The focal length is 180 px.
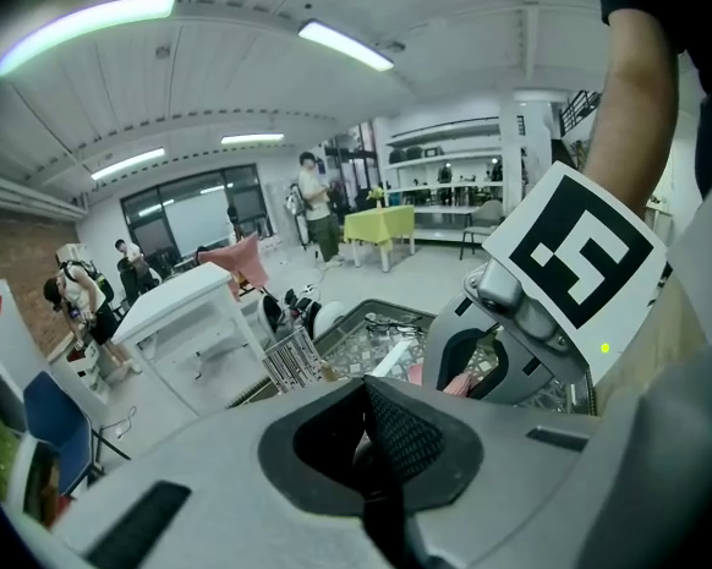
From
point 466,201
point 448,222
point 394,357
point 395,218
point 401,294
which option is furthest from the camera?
point 448,222

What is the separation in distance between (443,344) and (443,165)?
138.00 inches

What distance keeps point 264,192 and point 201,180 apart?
1637 mm

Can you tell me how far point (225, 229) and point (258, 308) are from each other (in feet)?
13.53

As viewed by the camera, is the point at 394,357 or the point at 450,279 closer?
the point at 394,357

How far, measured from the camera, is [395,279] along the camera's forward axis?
2.14 metres

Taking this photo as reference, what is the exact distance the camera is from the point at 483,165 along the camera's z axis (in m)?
2.20

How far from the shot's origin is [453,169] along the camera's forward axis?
2.56 meters

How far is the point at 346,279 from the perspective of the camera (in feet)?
7.71

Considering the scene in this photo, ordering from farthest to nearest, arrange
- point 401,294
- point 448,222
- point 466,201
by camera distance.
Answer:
point 448,222 → point 466,201 → point 401,294

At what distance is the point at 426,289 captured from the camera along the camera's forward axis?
183.8 centimetres

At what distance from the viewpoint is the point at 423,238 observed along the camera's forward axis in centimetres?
301.5

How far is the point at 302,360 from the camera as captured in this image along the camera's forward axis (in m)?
0.29

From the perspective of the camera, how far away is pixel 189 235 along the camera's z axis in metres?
3.41

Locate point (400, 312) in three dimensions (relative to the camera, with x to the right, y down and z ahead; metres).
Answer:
(0.128, 0.081, 0.516)

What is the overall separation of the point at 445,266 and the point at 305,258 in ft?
8.27

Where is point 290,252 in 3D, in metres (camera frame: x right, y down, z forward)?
(-1.527, -0.746, 4.144)

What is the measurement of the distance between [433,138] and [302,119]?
2509mm

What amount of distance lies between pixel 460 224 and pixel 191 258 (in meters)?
5.70

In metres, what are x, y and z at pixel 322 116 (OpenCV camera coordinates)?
(-0.679, -3.373, 2.933)

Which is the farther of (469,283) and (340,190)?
(340,190)

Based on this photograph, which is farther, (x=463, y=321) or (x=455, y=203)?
(x=455, y=203)

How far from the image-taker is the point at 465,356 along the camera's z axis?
144 millimetres
